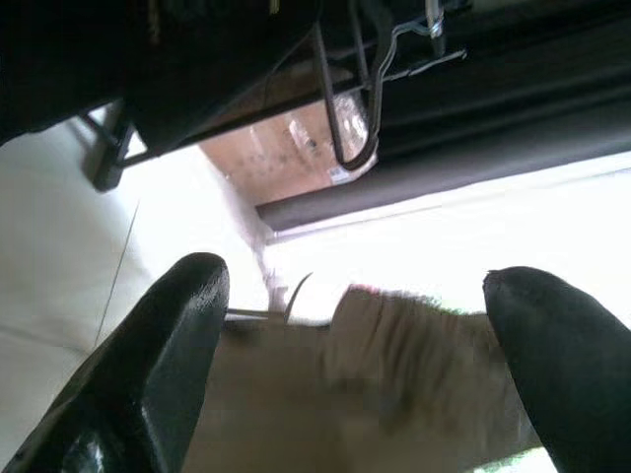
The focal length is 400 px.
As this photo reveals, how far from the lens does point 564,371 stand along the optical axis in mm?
73

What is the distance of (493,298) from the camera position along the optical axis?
0.329 feet

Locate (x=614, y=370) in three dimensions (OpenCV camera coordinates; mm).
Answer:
(49, 22, 67)

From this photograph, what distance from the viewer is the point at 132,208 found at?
3.339 ft

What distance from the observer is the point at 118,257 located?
37.48 inches

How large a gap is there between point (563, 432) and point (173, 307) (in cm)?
7.6

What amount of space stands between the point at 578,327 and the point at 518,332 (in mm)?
15

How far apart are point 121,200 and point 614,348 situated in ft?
3.520

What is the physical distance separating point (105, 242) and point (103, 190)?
0.403 feet

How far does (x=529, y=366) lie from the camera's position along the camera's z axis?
0.275 feet

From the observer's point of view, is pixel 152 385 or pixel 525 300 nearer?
pixel 152 385

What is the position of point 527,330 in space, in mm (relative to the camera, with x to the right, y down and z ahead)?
(43, 20, 84)

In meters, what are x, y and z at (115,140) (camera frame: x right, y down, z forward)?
(-0.463, -0.219, 0.910)

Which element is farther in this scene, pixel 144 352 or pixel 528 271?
pixel 528 271

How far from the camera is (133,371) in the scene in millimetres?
61

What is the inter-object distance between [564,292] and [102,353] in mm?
90

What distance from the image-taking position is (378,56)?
0.689 metres

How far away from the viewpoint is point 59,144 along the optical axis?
88.2 centimetres

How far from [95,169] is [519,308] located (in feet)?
3.360

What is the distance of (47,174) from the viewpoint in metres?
0.851
